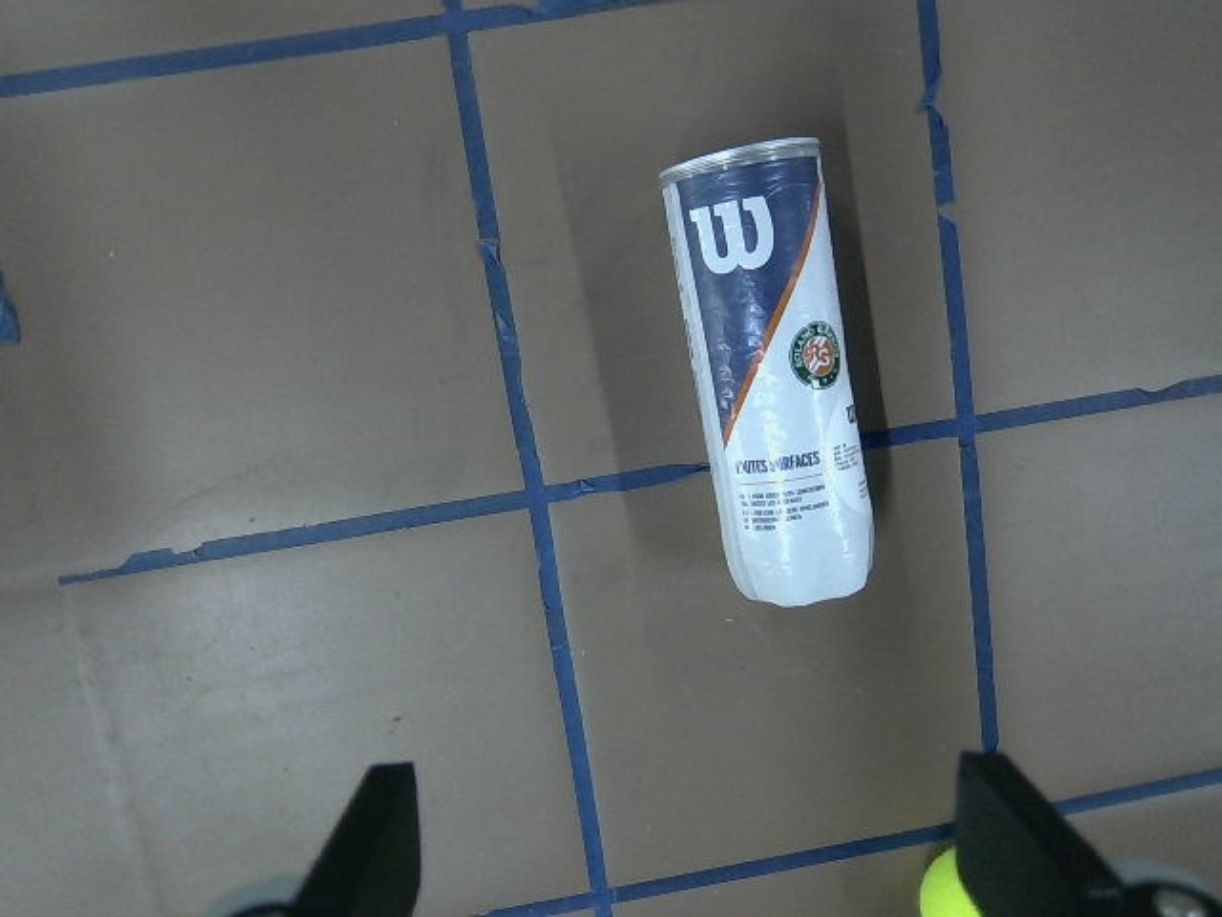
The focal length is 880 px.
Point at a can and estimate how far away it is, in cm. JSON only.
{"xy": [745, 205], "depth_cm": 38.7}
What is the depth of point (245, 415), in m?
0.45
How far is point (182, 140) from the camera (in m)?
0.43
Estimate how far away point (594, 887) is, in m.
0.51
